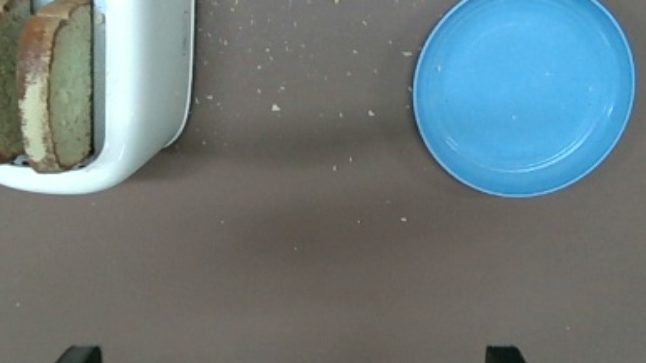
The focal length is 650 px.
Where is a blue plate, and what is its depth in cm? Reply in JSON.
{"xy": [526, 77], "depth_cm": 59.4}
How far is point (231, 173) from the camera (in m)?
0.621
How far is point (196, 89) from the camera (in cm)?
60.3
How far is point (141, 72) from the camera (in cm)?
44.1
